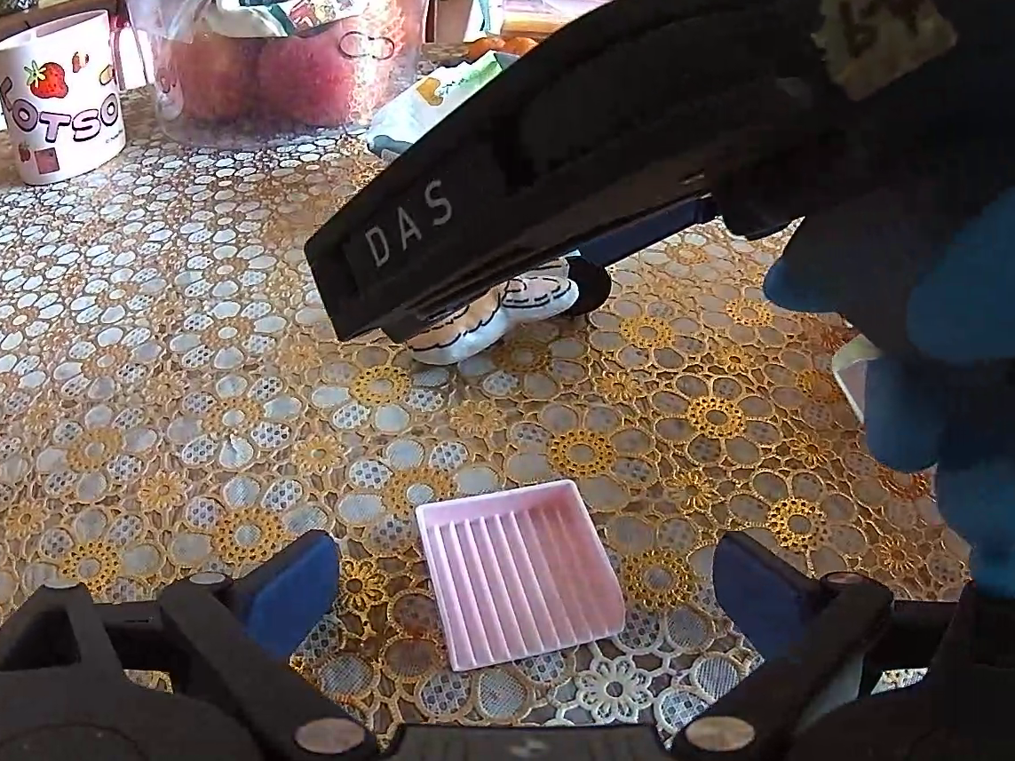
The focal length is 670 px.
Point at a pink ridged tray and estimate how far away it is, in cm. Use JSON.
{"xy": [521, 575], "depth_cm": 15.7}
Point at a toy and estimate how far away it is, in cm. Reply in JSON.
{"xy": [481, 327], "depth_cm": 20.5}
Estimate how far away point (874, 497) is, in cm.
18.7
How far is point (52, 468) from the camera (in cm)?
17.0
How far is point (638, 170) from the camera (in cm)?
6.9
